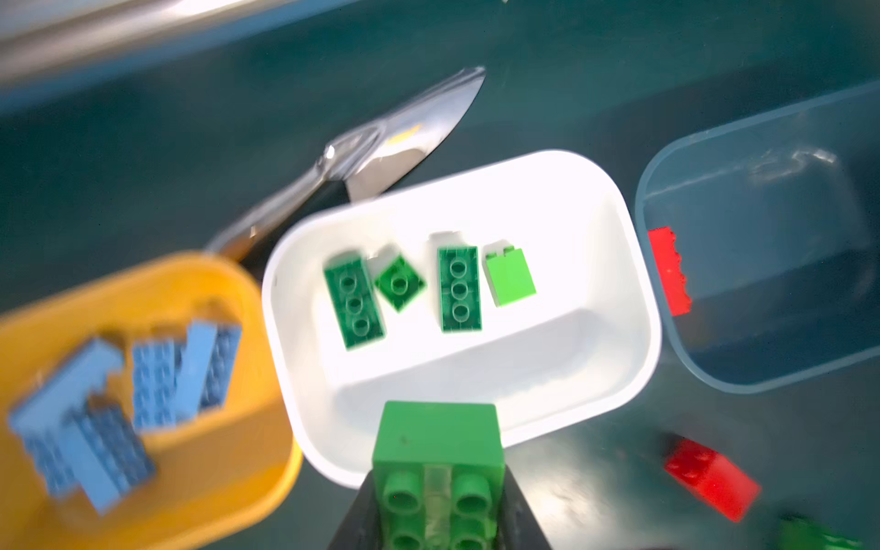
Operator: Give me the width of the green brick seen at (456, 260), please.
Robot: 3.1 centimetres
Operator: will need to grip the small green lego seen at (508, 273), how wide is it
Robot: 3.3 centimetres
